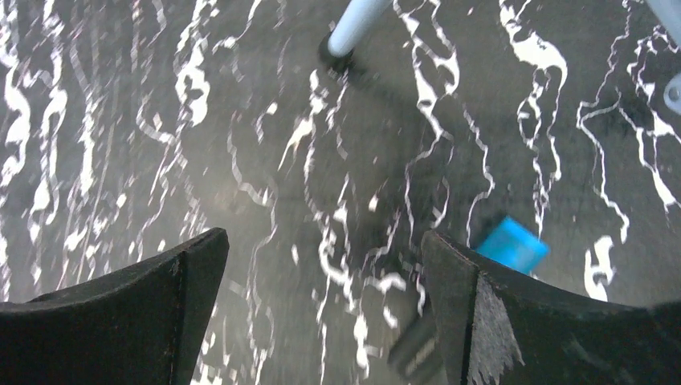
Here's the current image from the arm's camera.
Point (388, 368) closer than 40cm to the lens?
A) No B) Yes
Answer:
B
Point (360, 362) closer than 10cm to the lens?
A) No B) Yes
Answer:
A
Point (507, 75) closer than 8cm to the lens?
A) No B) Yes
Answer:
A
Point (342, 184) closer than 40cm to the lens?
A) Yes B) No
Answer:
A
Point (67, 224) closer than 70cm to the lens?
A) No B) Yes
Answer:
B
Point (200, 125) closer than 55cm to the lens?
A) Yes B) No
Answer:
A
